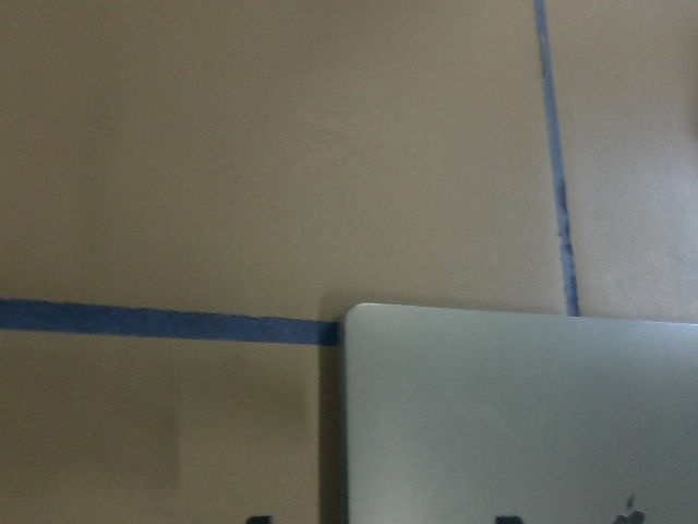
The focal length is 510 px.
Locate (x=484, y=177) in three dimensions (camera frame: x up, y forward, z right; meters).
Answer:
(0.045, 0.260, 0.069)

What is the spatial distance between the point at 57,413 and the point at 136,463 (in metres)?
0.032

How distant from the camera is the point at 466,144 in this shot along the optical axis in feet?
0.849

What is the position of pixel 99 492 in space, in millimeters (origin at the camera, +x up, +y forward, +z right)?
(-78, 172, -85)

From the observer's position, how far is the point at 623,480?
25.6cm

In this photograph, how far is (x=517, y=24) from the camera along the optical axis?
11.31 inches

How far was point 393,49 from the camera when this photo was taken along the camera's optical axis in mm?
249

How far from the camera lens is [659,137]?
324mm

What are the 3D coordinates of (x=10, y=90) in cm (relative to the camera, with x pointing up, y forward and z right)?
(6.2, 17.9, -12.0)

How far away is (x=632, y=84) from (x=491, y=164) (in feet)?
0.444

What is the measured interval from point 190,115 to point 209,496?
14.6 cm

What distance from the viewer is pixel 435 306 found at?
0.776 ft

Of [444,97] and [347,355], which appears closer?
[347,355]

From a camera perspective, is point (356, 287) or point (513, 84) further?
point (513, 84)

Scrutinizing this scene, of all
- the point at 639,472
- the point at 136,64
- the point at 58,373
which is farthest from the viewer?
the point at 639,472

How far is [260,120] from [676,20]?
32.0cm

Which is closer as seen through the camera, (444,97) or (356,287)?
(356,287)

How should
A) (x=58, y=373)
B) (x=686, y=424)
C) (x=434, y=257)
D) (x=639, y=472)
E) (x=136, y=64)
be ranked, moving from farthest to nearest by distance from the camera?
(x=686, y=424) > (x=639, y=472) > (x=434, y=257) > (x=136, y=64) > (x=58, y=373)

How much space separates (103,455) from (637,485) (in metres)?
0.253

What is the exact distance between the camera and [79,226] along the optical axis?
18.1 centimetres

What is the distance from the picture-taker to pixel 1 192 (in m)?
0.173

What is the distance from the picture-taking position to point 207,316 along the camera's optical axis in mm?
194

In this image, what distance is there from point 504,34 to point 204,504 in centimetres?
27.4
